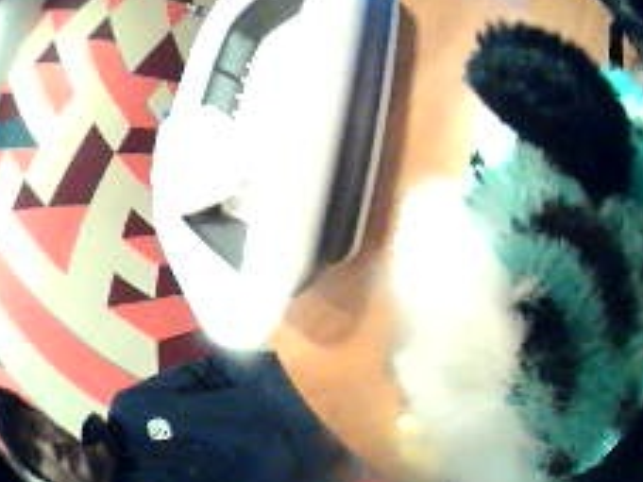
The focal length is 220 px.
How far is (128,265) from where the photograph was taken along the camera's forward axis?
1.087 m

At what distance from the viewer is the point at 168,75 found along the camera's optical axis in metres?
1.525

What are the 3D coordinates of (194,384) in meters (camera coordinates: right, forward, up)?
(-0.299, 0.430, -0.351)

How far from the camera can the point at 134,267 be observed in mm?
1107

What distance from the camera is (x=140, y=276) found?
1.105 m

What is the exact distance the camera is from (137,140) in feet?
4.942

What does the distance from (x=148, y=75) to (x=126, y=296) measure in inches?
80.34

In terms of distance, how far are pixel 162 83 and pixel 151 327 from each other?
7.244 ft

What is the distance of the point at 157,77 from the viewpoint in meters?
1.456

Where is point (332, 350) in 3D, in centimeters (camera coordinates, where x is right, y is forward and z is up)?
(1.1, 19.6, -10.3)

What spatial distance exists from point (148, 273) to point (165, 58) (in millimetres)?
2088

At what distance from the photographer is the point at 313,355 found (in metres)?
0.213

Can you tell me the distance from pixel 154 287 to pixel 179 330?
1.036ft

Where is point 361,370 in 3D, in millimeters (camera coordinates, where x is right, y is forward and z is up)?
(34, 176, -113)

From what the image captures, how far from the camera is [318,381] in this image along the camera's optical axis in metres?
0.208

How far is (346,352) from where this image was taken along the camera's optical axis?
0.186m
